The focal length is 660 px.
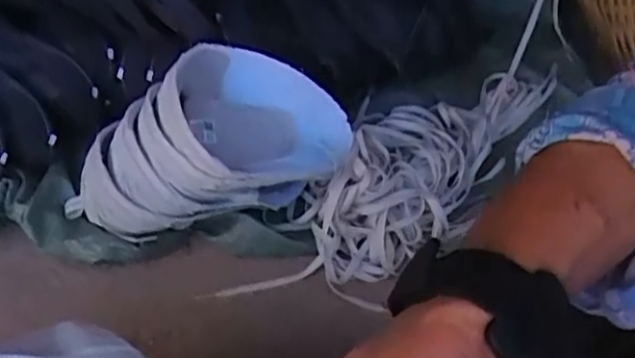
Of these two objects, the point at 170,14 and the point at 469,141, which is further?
the point at 469,141

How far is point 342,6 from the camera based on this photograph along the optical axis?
27.55 inches

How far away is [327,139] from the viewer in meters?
0.693

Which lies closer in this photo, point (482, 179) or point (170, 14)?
point (170, 14)

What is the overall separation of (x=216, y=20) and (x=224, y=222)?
0.207 meters

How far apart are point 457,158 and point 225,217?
0.829ft

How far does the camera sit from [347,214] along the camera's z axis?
2.122 feet

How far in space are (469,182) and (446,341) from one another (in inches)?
20.27

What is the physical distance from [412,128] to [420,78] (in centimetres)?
7.5

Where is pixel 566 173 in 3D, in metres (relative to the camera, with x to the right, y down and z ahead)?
(0.091, -0.002, 0.242)

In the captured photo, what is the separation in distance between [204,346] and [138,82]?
0.285m

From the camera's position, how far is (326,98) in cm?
69.4

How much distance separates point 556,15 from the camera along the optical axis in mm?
797

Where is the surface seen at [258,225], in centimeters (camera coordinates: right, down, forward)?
(-6.1, 4.8, 67.5)

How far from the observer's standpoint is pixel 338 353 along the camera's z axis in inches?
25.59

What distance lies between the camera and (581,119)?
248mm

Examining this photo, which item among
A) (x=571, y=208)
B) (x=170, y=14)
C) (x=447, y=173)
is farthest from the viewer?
(x=447, y=173)

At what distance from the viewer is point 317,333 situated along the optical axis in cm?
65.3

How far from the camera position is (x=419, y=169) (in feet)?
2.222

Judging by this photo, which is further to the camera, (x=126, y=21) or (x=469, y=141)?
(x=469, y=141)

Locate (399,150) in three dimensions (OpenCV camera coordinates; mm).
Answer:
(87, -30, 695)

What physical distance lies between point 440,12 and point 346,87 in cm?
13.6

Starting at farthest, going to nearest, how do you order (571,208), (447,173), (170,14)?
(447,173) > (170,14) > (571,208)
